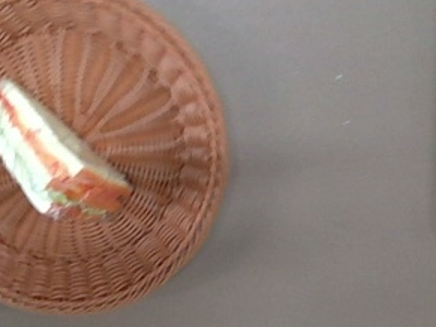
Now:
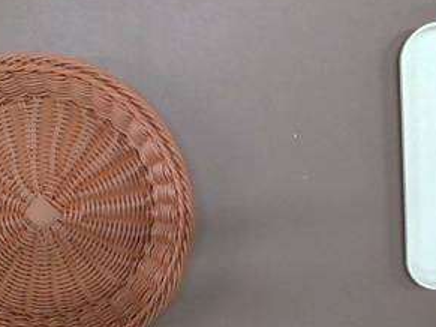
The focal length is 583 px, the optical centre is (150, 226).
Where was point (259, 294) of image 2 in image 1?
[291, 245]
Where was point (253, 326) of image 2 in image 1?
[283, 277]
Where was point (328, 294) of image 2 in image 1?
[364, 247]
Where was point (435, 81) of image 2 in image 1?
out of view
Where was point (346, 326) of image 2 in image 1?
[380, 281]
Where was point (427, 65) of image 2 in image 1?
out of view
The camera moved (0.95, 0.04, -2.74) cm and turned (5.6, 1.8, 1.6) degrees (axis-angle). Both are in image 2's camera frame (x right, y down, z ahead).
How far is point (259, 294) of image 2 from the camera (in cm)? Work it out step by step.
Same point in image 1: (291, 245)
Lens distortion: small
With the camera's turn undone = (291, 245) rotated by (-5.6, -1.8, -1.6) degrees = (274, 298)
Disparity in x = 274 - 259 = 15 px
Pixels from centre = 274 - 150 = 124 px
Depth = (focal length · move right - pixels from centre · move ahead) / disparity = (583 · 0.95 - 124 · (-2.74)) / 15 = (553.85 - (-339.76)) / 15 = 893.61 / 15 = 59.6 cm
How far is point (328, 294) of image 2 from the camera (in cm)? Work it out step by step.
Same point in image 1: (364, 247)
Lens distortion: small
With the camera's turn undone = (364, 247) rotated by (-5.6, -1.8, -1.6) degrees = (346, 298)
Disparity in x = 346 - 328 = 18 px
Pixels from centre = 346 - 150 = 196 px
Depth = (focal length · move right - pixels from centre · move ahead) / disparity = (583 · 0.95 - 196 · (-2.74)) / 18 = (553.85 - (-537.04)) / 18 = 1090.89 / 18 = 60.6 cm
